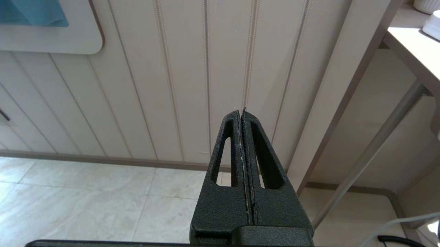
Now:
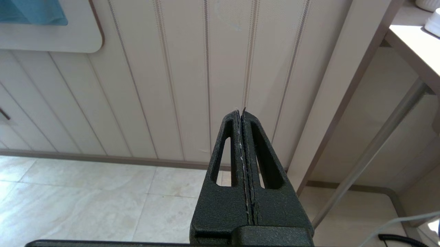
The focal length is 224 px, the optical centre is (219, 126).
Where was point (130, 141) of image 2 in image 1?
[130, 142]
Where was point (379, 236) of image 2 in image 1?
[378, 237]
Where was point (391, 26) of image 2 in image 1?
[389, 29]
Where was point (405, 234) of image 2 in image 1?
[404, 235]
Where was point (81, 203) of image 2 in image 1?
[81, 205]
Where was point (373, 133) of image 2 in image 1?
[373, 135]
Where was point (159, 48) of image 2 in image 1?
[159, 50]
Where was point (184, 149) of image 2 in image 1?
[183, 150]
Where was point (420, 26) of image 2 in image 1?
[418, 29]
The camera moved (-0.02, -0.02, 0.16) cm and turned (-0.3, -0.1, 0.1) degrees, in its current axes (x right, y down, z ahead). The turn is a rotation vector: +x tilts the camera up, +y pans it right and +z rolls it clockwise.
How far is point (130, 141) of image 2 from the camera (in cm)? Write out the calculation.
Match in image 1: (130, 142)
Lens distortion: small
Without the rotation = (130, 142) rotated by (0.3, 0.1, -0.1) degrees = (131, 141)
Shift in x = 131 − 130 = 1 px, too small to triangulate
Depth by eye ≈ 90.9 cm
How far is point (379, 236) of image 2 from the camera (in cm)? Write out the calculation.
Match in image 1: (378, 237)
Lens distortion: small
Without the rotation = (378, 237) rotated by (0.3, 0.1, -0.1) degrees = (378, 235)
Shift in x = 378 − 379 = -1 px, too small to triangulate
Depth by eye ≈ 81.4 cm
